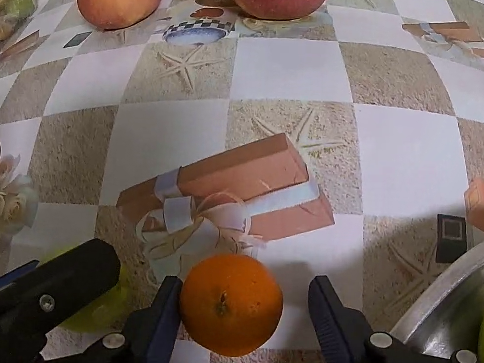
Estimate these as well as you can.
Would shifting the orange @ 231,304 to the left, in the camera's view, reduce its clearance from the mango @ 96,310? Yes
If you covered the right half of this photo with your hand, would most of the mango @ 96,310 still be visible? Yes
